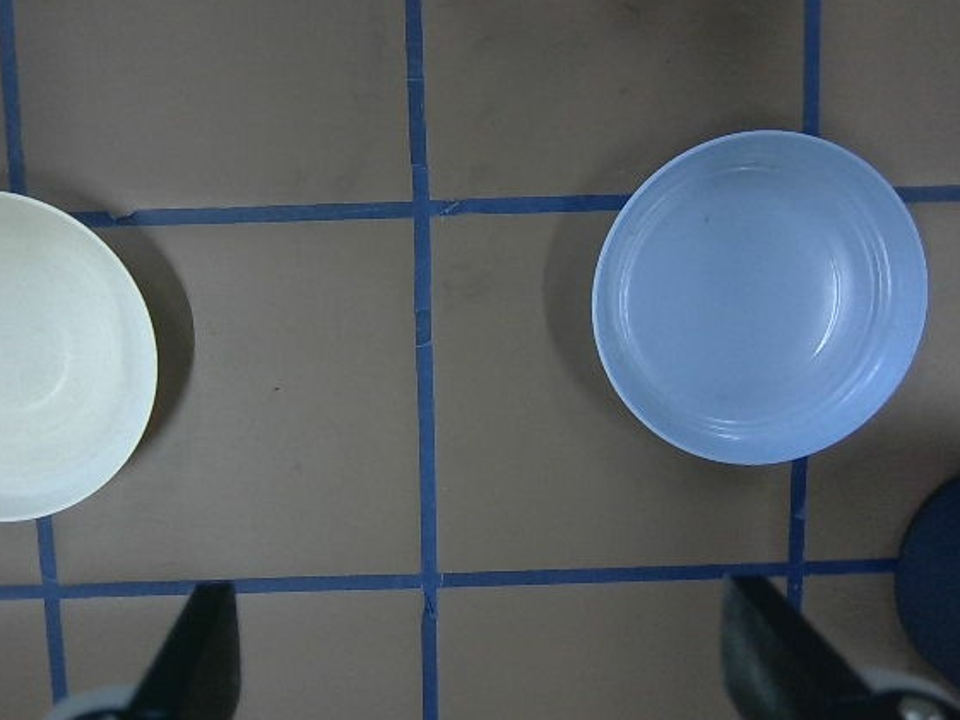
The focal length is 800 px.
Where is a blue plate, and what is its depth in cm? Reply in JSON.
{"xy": [757, 295], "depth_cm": 49.3}
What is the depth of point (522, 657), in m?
0.52
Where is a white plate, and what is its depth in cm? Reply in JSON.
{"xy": [4, 351], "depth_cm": 49.6}
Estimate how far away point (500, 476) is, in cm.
51.1
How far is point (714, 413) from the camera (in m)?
0.50
